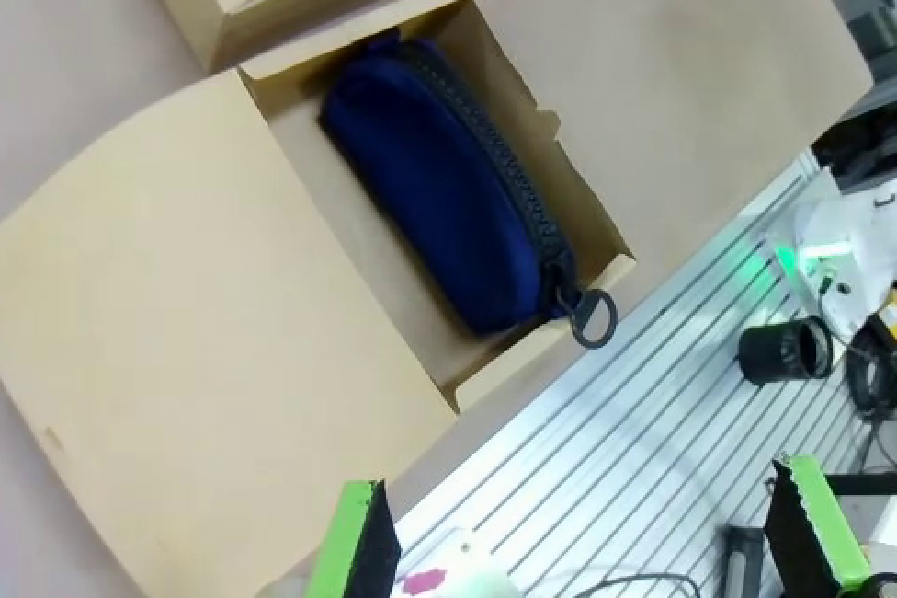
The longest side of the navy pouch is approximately 0.22 m.
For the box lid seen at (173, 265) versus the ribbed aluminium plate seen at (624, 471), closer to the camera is the box lid.
